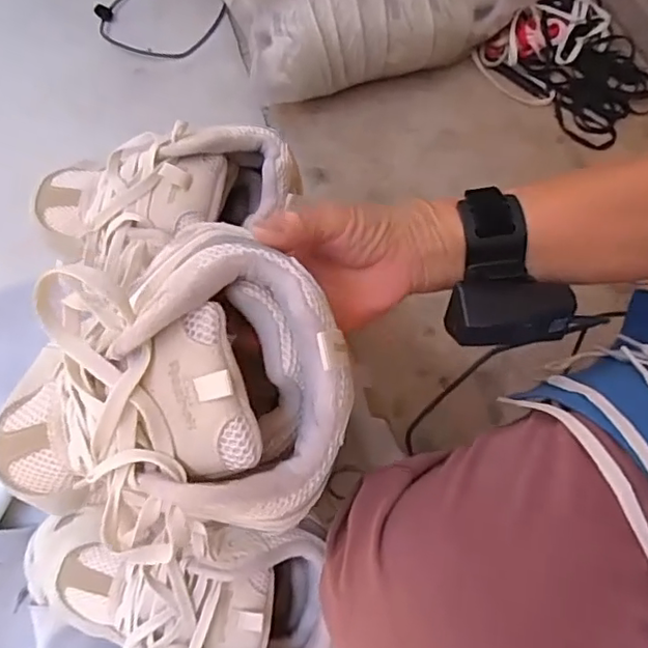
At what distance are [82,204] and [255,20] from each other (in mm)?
465

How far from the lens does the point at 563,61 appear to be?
89.1 cm

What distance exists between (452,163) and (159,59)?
18.52 inches

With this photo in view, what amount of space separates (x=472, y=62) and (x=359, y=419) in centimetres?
56.9

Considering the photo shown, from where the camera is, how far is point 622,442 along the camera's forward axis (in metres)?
0.290

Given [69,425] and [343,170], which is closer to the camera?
[69,425]

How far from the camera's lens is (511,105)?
0.876 meters

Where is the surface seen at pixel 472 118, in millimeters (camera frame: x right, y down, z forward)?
(218, -302, 867)

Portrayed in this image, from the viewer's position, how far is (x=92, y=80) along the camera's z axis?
0.897 m

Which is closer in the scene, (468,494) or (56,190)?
(468,494)

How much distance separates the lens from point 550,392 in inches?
13.43

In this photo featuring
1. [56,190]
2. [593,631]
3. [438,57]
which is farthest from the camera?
[438,57]

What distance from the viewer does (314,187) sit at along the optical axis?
0.834 metres

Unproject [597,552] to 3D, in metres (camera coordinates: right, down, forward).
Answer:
(0.113, 0.093, 0.258)

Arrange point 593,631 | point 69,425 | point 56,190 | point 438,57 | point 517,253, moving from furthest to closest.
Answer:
point 438,57, point 56,190, point 517,253, point 69,425, point 593,631

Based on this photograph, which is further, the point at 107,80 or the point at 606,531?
the point at 107,80

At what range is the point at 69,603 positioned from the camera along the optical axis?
0.455 metres

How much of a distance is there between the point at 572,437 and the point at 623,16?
2.727 feet

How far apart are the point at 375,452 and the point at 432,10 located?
0.576m

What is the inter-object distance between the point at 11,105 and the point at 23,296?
12.68 inches

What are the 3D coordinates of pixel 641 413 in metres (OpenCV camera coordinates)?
(0.161, 0.045, 0.312)

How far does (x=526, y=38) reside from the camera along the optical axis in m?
0.881

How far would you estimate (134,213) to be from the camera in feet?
1.295
